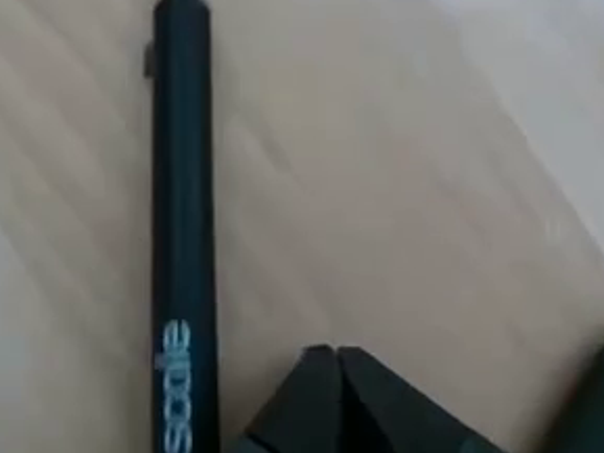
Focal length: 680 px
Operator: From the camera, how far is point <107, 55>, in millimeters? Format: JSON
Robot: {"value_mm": 103}
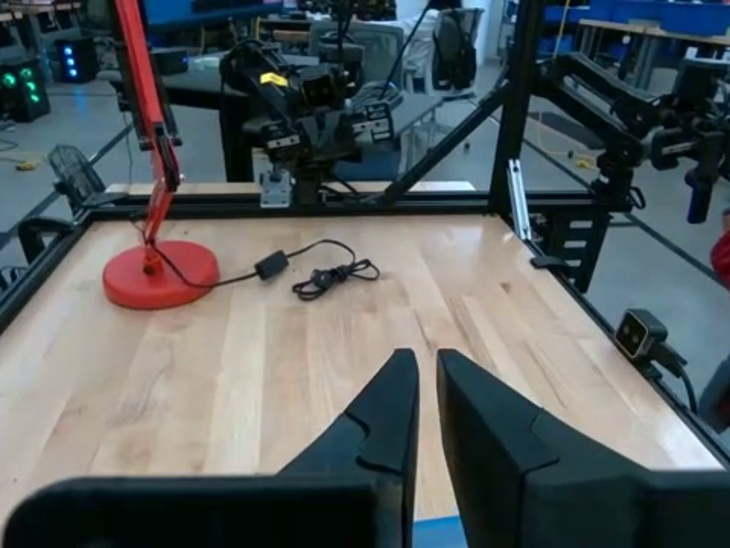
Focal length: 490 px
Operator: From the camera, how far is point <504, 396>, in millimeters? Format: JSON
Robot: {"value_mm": 79}
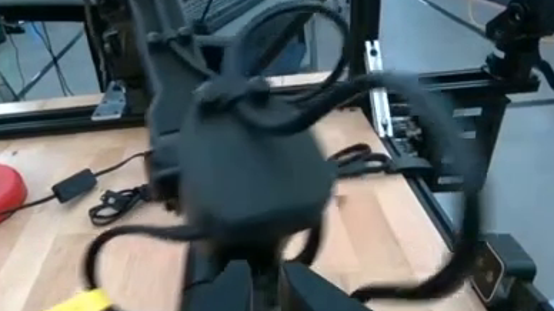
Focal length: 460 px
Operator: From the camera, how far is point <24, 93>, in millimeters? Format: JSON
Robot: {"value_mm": 3371}
